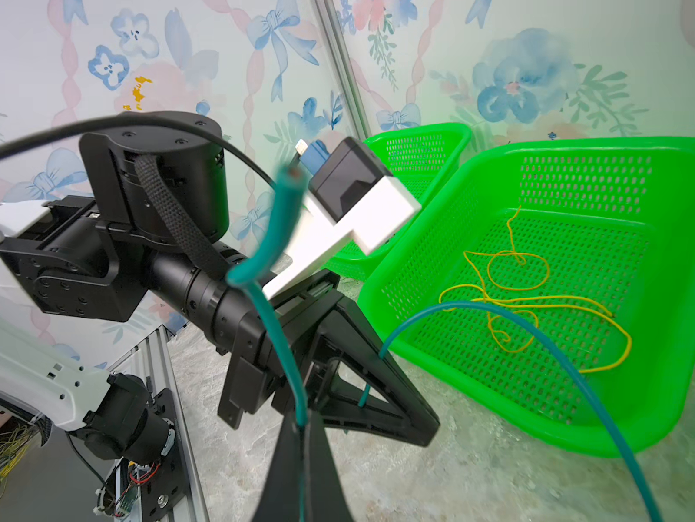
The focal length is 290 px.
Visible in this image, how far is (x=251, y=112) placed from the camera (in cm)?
65.7

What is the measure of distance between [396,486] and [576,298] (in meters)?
0.29

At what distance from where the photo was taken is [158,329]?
2.206 ft

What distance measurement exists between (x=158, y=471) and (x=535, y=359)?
53.1cm

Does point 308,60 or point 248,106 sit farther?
point 308,60

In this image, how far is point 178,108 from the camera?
1.834 feet

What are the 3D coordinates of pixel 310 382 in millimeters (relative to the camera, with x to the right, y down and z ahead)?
(-22, 64, 163)

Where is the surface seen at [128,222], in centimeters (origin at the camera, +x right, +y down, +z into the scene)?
(-12.8, -2.1, 15.4)

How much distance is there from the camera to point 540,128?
0.55 meters

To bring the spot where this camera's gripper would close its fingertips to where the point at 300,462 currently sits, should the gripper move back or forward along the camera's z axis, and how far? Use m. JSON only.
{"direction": "back", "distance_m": 0.024}

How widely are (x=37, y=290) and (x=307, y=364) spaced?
0.19 meters

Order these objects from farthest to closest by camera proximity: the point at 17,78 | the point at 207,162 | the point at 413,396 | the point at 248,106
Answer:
the point at 248,106 > the point at 17,78 > the point at 413,396 > the point at 207,162

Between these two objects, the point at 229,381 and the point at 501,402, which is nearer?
the point at 229,381

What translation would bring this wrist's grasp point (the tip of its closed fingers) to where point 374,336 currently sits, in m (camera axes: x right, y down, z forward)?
(0.027, -0.010, 0.080)

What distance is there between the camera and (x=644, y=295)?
1.236ft

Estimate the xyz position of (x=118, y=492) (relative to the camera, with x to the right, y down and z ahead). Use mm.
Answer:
(-345, 326, 394)

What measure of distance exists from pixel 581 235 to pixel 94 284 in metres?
0.56

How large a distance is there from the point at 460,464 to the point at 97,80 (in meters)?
0.76

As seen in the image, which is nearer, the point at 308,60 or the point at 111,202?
the point at 111,202

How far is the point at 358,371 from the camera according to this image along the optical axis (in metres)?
0.16

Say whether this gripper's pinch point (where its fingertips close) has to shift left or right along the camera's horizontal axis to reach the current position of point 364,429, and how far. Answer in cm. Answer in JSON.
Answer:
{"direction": "right", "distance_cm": 2.1}

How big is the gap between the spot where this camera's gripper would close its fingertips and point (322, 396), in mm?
81

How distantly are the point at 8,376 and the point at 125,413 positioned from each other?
5.61 inches

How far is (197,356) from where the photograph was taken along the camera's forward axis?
0.56 metres

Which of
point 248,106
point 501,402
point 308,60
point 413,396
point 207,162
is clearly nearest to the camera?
point 207,162

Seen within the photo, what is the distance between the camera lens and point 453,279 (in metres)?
0.48

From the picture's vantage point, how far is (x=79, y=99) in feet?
1.49
